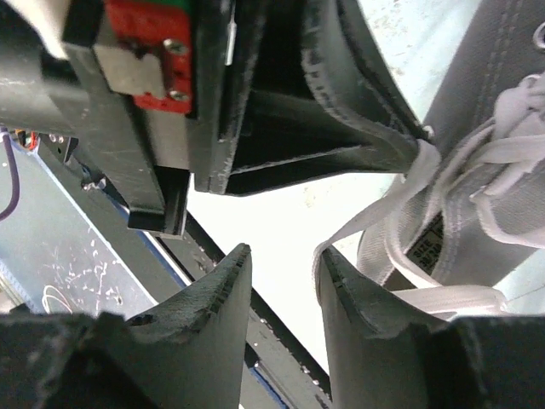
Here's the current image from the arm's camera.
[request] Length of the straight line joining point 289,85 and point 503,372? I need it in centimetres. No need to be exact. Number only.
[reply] 7
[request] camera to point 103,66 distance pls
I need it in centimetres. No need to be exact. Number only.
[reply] 5
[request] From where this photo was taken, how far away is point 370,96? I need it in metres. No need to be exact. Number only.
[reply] 0.09
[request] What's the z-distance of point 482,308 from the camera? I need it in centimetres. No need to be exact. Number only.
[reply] 14
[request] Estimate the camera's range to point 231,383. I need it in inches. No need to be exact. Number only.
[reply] 4
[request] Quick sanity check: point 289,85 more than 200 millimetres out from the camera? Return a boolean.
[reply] False
